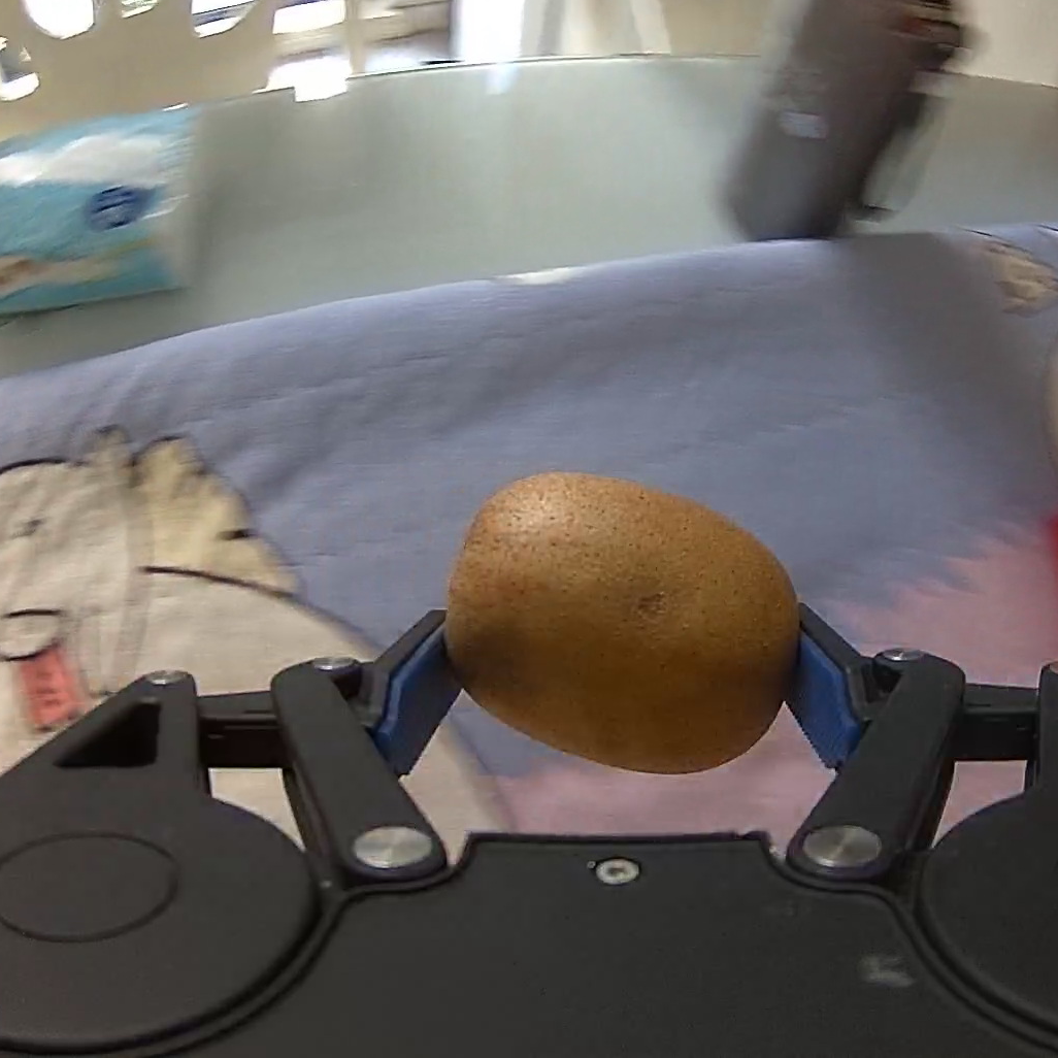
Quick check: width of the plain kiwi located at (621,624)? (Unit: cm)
Around 5.8 cm, I'd say.

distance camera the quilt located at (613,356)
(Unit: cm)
30.9 cm, roughly.

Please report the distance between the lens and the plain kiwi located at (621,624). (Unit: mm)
I'd say 114 mm.

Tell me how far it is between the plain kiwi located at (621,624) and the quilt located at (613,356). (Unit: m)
approx 0.205 m

